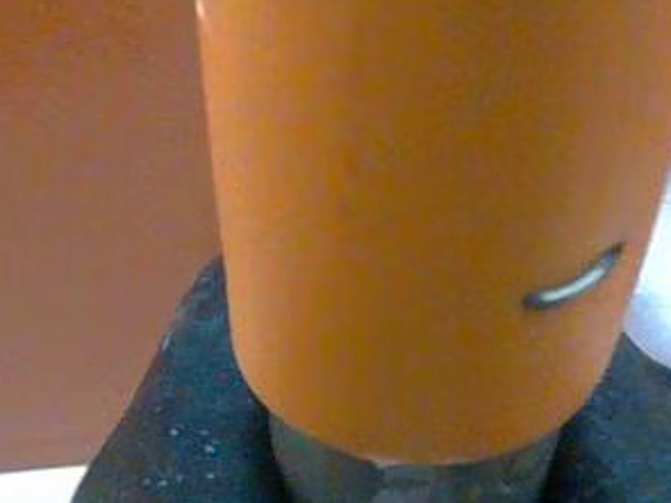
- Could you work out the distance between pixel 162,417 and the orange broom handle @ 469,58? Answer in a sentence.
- The vector from pixel 162,417 to the orange broom handle @ 469,58 has a length of 33 mm.
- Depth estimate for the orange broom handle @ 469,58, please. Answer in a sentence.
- Looking through the camera, the orange broom handle @ 469,58 is about 52 mm away.
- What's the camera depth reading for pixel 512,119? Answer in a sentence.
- Pixel 512,119 has a depth from the camera of 54 mm.
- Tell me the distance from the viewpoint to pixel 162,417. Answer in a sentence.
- The image puts pixel 162,417 at a depth of 66 mm.
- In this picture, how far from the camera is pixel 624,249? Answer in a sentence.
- By my estimate, pixel 624,249 is 61 mm from the camera.
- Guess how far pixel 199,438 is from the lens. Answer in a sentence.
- The range from the camera to pixel 199,438 is 63 mm.
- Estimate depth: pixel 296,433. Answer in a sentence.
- The depth of pixel 296,433 is 62 mm.
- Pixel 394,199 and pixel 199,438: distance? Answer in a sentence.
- The 3D distance between pixel 394,199 and pixel 199,438 comes to 21 mm.
